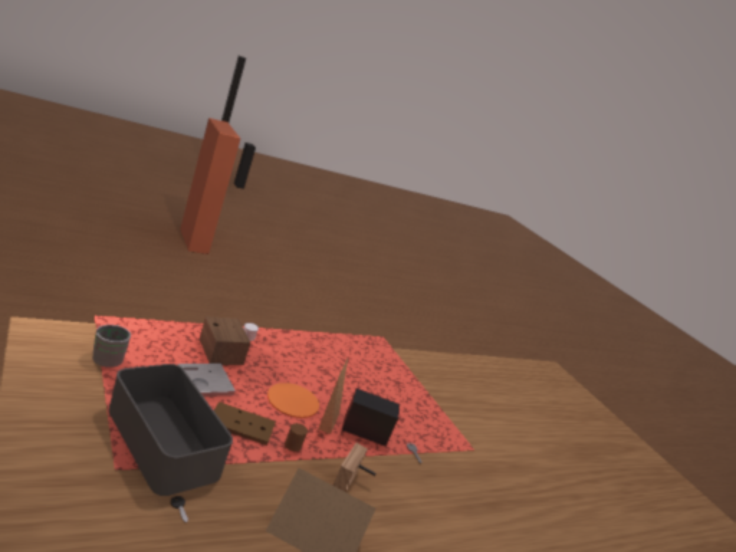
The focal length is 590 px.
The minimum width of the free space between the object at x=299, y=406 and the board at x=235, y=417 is 1.5 in.
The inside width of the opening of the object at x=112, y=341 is 2.0 in.
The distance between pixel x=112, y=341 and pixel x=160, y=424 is 6.9 in.
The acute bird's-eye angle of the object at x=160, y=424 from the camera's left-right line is 49°.
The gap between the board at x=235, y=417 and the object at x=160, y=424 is 1.1 in.
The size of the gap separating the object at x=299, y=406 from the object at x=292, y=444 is 2.5 in.
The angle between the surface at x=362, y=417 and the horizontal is 90°.
